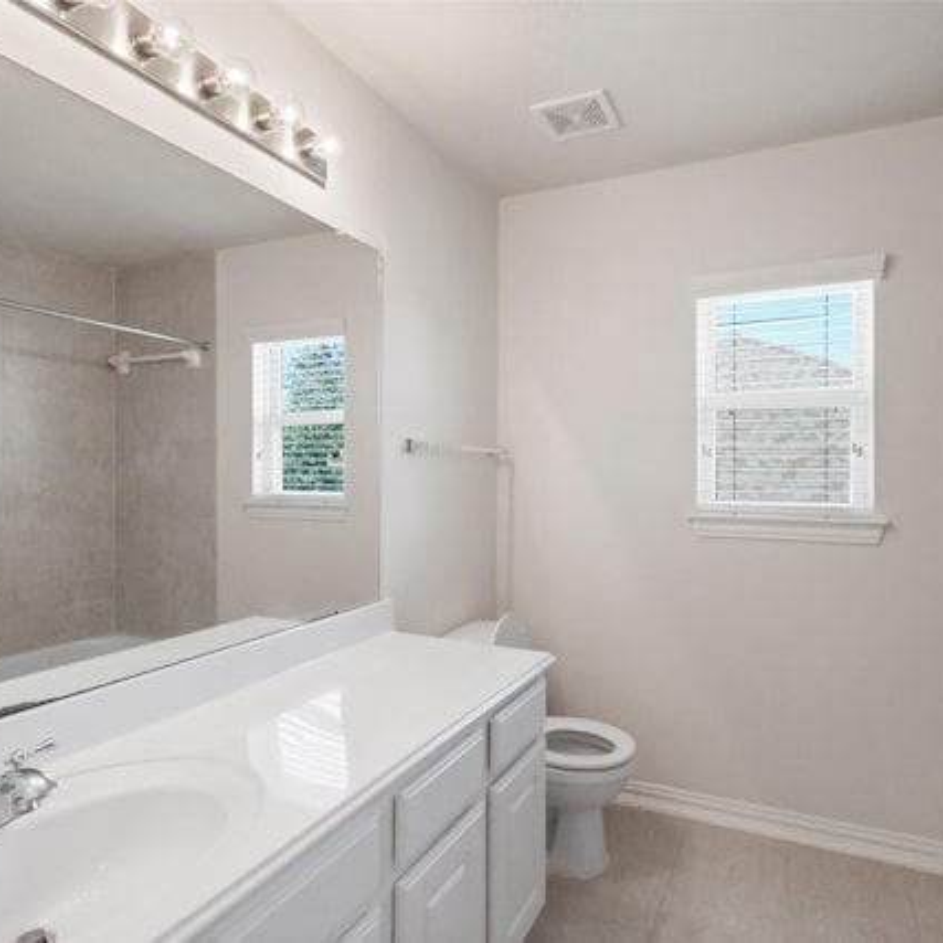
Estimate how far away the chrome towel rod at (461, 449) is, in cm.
252.0
